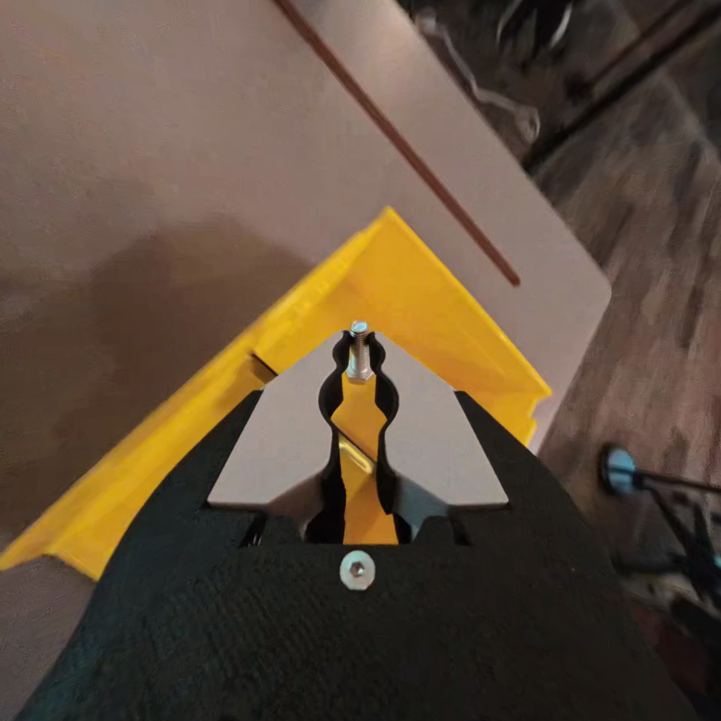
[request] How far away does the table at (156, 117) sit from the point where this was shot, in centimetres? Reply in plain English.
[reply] The distance from the camera to the table at (156, 117) is 27.1 centimetres.
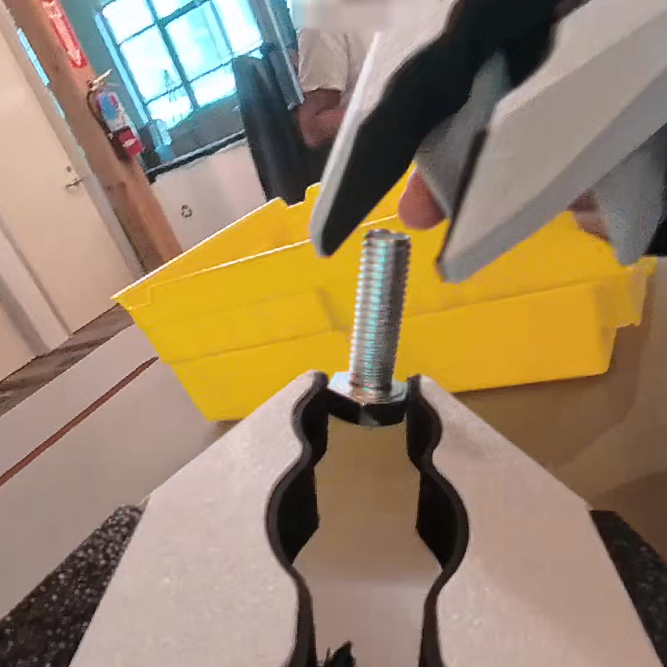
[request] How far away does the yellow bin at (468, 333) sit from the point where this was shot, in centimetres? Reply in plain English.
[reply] The distance from the camera to the yellow bin at (468, 333) is 33.4 centimetres.
